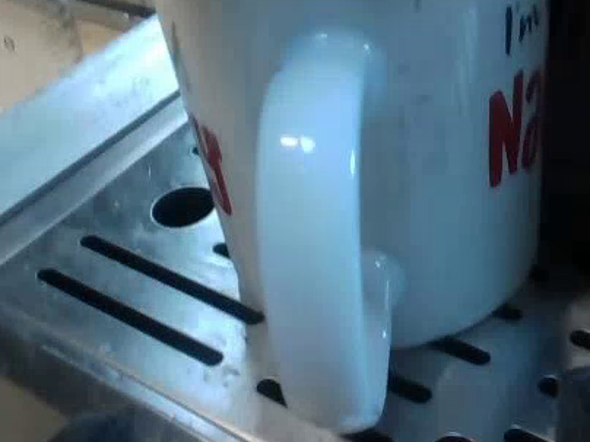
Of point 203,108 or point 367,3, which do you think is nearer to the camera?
point 367,3

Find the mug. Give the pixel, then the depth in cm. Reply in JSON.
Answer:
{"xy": [434, 108], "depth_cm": 16.7}

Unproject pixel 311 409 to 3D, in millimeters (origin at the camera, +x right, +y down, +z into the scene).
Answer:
(3, 33, 156)

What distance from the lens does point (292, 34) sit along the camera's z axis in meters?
0.154

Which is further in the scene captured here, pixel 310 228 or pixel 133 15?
pixel 133 15

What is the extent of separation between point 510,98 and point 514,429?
68mm

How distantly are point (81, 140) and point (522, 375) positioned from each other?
177mm

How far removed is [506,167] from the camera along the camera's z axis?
18.6 cm

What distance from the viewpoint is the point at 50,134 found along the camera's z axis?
31.2 cm

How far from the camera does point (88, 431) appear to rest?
0.349 ft

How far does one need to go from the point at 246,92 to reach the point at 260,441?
0.076 meters

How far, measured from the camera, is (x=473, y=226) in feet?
0.621

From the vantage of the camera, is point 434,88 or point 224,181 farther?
point 224,181

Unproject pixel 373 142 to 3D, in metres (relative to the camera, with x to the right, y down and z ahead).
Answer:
(0.015, -0.015, 0.167)

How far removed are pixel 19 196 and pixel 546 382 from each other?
175 mm

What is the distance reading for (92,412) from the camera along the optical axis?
0.210m

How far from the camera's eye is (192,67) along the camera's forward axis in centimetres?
17.5

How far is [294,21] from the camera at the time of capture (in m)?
0.152
